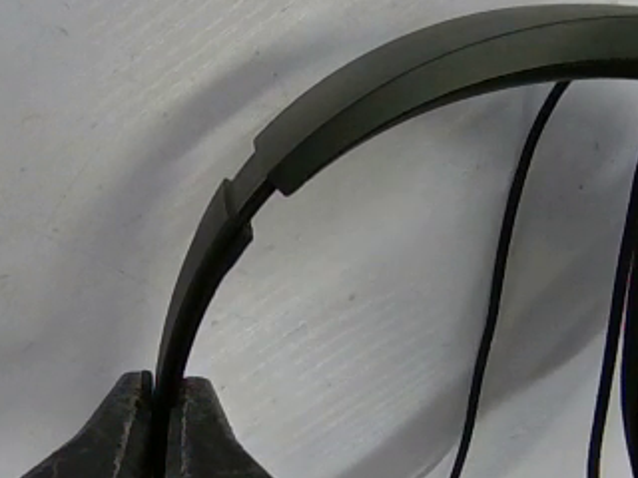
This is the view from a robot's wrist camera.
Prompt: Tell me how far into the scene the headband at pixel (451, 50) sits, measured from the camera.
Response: 111 mm

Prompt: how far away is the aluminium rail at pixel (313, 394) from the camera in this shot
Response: I can't tell, because I don't see any aluminium rail.

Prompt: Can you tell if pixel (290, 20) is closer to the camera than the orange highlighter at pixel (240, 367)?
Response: The camera can't see the orange highlighter from here.

